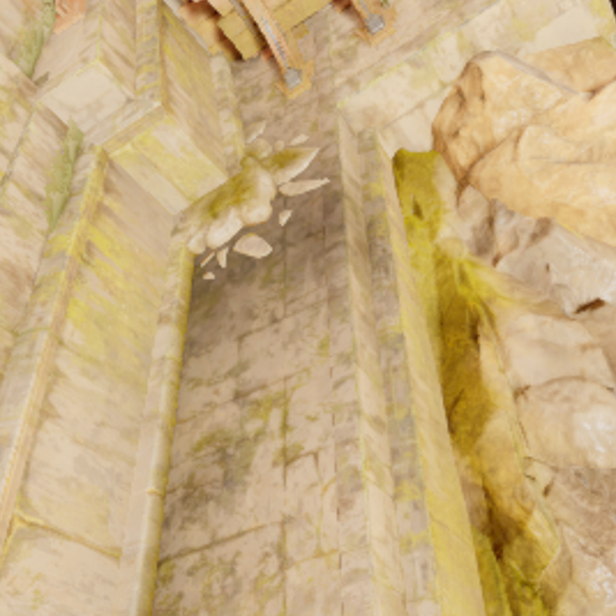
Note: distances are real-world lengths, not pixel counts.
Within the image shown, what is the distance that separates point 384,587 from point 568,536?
1.65 m

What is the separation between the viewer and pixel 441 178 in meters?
7.41

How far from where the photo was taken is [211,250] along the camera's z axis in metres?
6.99

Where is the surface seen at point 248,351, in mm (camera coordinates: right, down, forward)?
(-423, 322, 5876)

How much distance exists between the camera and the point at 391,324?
226 inches

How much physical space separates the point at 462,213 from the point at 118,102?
331cm

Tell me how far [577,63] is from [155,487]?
5.46 meters

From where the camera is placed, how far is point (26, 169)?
6047 millimetres

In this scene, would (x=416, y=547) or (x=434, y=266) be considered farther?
(x=434, y=266)

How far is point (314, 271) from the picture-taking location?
597 cm

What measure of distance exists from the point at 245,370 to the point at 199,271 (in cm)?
148

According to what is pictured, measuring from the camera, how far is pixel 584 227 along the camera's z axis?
6497mm

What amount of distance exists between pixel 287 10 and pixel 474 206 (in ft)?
11.1

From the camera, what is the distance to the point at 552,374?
5704 mm

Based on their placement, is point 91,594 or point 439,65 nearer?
point 91,594

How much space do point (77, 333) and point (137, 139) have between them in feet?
6.62

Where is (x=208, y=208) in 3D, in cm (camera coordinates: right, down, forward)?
(-87, -94, 699)

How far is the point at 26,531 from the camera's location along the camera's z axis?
4.61 meters

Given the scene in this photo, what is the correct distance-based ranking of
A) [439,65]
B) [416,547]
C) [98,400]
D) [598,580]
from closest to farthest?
[416,547] < [598,580] < [98,400] < [439,65]

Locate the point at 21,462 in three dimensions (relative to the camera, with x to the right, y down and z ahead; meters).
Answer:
(-1.67, 0.91, 4.74)

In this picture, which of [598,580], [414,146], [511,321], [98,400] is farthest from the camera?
[414,146]

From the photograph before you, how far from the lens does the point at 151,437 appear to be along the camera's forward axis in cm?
566

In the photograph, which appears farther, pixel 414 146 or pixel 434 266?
pixel 414 146
